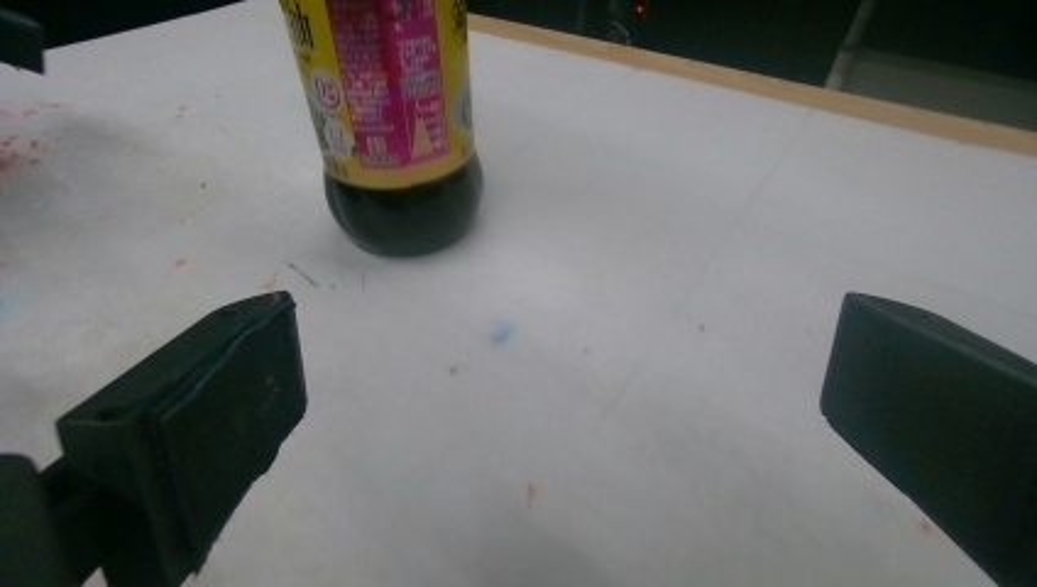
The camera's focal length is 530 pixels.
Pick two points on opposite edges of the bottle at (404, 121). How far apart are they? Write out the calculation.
True size: about 5.4 cm
Edges: (317, 130), (470, 115)
Size in pixels = sqrt((470 - 317)^2 + (130 - 115)^2) = 154 px
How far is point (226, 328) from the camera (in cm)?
7.1
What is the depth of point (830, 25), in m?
1.333
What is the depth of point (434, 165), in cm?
19.3
